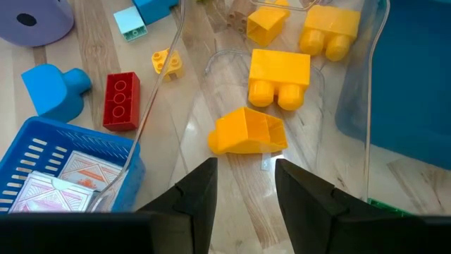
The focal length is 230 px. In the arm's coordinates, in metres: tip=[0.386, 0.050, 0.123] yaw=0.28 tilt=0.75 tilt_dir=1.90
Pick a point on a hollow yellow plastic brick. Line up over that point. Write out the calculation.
Hollow yellow plastic brick: at (249, 131)
Spot straight below the gripper: (242, 197)
Gap right in the picture ≈ 0.006 m
Gap up in the picture ≈ 0.049 m
Picture right, in the arm's axes = (cos(yaw), sin(yaw)) = (cos(0.28), sin(0.28)) = (0.961, 0.276)
Picture up, in the arm's axes = (-sin(yaw), cos(yaw)) = (-0.276, 0.961)
Move = gap right × picture right + gap up × picture up = 0.006 × (0.961, 0.276) + 0.049 × (-0.276, 0.961) = (-0.008, 0.049) m
Goal = tip + move = (0.386, 0.050) + (-0.008, 0.049) = (0.378, 0.099) m
Length of the move = √((-0.008)² + 0.049²) = 0.050 m
Already lined up (within 0.02 m)? 0.050 ≥ 0.02, so no
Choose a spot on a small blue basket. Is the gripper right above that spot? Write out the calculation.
Small blue basket: at (47, 140)
Spot straight below the gripper: (242, 197)
Gap right in the picture ≈ -0.192 m
Gap up in the picture ≈ 0.051 m
Picture right, in the arm's axes = (cos(yaw), sin(yaw)) = (cos(0.28), sin(0.28)) = (0.961, 0.276)
Picture up, in the arm's axes = (-sin(yaw), cos(yaw)) = (-0.276, 0.961)
Move = gap right × picture right + gap up × picture up = -0.192 × (0.961, 0.276) + 0.051 × (-0.276, 0.961) = (-0.199, -0.004) m
Goal = tip + move = (0.386, 0.050) + (-0.199, -0.004) = (0.187, 0.046) m
Length of the move = √((-0.199)² + (-0.004)²) = 0.199 m
Lined up (within 0.02 m)? 0.199 ≥ 0.02, so no
